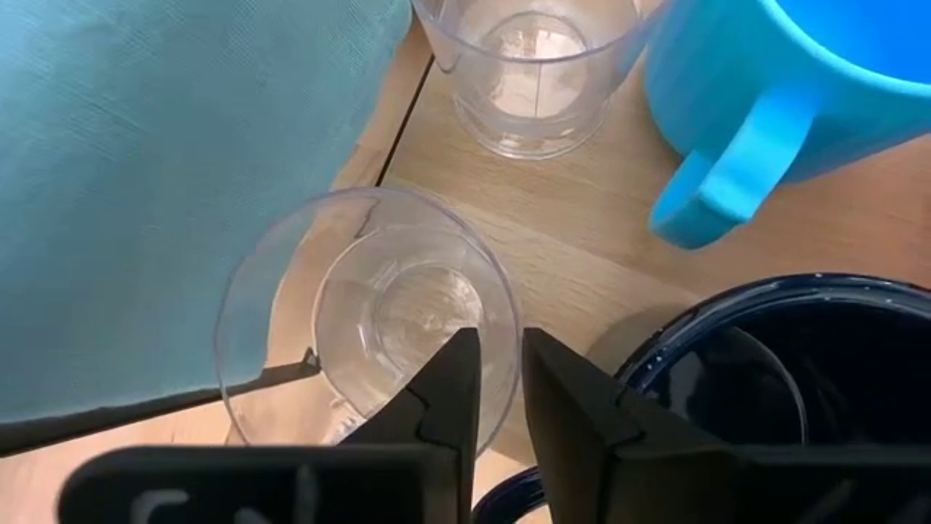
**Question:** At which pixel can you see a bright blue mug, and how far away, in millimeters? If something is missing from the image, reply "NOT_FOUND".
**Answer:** column 787, row 73, 102 mm

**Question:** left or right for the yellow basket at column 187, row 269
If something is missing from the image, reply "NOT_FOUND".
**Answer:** NOT_FOUND

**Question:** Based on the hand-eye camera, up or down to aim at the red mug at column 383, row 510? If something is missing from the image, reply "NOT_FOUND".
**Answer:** NOT_FOUND

